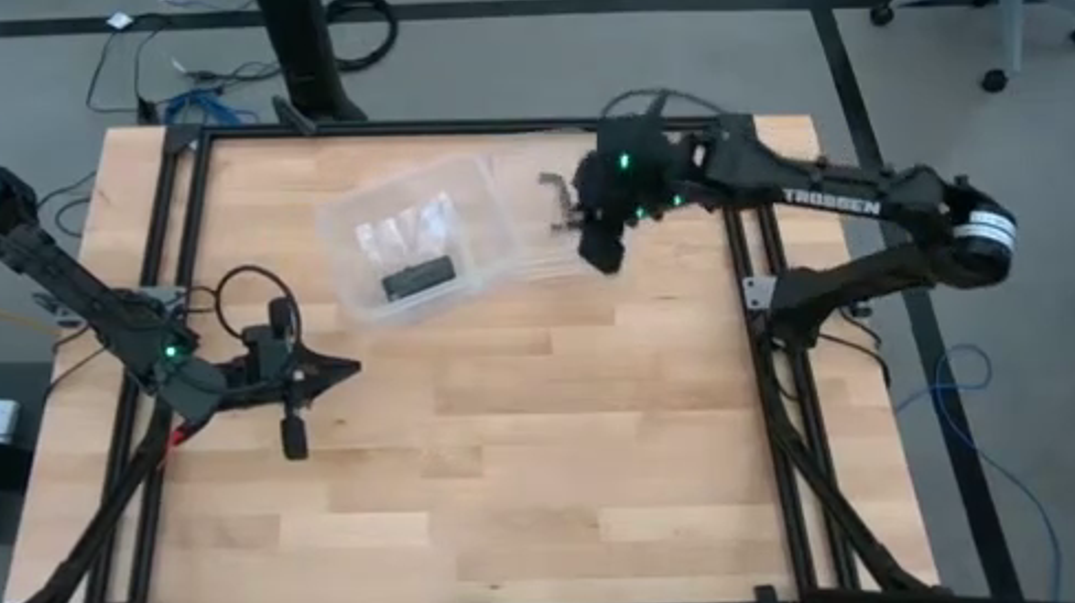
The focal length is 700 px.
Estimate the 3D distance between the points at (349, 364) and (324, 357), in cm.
3.0
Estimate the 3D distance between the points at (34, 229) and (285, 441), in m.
0.342
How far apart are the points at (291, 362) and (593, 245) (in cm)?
39.1
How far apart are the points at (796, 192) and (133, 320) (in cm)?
72.6
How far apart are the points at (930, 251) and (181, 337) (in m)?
0.796
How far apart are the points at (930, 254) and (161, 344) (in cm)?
81.3
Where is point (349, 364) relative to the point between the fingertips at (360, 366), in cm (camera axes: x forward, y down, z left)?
-0.8, -0.4, 1.2
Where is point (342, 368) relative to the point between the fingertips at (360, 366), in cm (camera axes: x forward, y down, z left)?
0.3, 0.3, 2.2
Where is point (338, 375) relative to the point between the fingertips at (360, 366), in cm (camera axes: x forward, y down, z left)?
-1.9, 0.7, 2.4
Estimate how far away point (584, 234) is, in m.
0.882
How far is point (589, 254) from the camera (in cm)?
86.5
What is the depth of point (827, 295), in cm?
86.6
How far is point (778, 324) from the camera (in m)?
0.931
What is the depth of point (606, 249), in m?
0.873
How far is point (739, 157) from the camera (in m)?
0.755
